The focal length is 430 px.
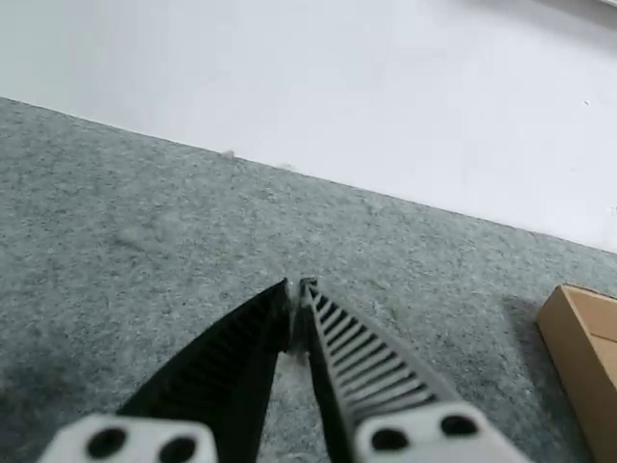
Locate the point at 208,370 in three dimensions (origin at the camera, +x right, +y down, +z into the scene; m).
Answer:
(-0.021, 0.030, 0.093)

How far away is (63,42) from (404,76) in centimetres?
31.3

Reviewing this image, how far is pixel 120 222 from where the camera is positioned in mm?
320

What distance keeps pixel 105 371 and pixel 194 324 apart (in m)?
0.055

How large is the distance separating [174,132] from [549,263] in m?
0.414

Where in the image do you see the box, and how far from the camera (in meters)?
(583, 333), 0.307 meters

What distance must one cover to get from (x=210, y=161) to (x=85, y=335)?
23.3 cm

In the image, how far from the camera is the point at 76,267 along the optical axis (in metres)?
0.274

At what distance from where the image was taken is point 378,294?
13.32 inches

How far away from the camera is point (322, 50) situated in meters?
0.400

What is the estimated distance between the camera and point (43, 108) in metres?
0.421

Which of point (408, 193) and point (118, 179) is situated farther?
point (408, 193)

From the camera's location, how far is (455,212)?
0.503 meters

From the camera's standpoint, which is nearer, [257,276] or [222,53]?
[257,276]

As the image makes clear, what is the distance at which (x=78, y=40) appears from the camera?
0.389 metres

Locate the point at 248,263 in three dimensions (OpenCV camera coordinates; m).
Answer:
(-0.045, 0.023, 0.323)

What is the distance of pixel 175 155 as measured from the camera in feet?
1.380

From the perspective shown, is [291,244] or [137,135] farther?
[137,135]
